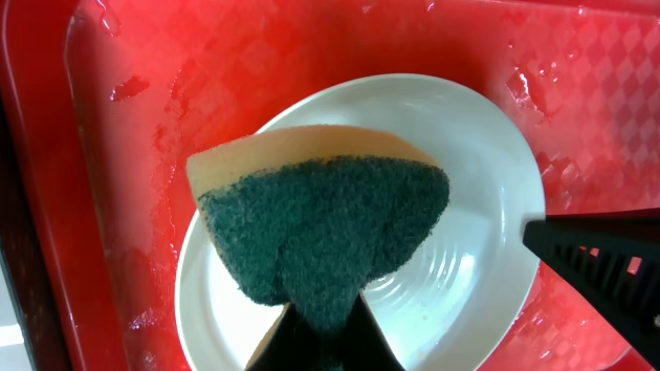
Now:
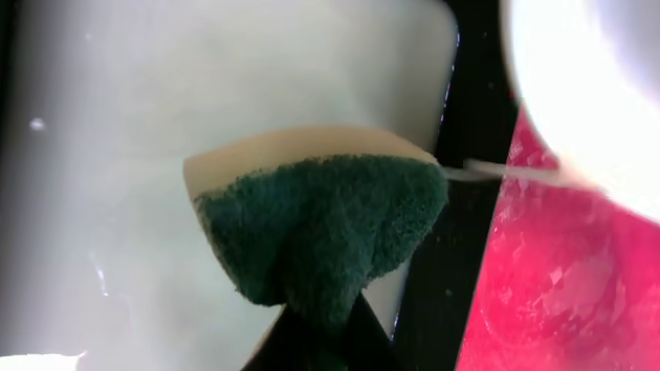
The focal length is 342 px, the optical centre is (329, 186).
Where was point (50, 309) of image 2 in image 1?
out of view
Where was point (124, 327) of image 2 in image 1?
out of view
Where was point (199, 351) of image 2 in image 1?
out of view
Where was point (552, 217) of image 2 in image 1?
hidden
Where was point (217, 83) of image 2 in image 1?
out of view
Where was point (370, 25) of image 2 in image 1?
out of view
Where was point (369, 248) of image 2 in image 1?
on the gripper
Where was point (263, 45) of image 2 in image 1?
out of view
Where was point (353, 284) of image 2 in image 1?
on the gripper
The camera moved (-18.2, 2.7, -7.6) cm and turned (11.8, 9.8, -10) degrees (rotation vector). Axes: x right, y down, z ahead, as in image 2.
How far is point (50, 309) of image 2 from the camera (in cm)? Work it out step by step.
Match in image 1: out of view, so can't triangulate
Estimated depth ≈ 11.7 cm
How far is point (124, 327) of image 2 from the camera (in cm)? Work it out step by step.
Match in image 1: out of view, so can't triangulate
Estimated depth ≈ 12.8 cm
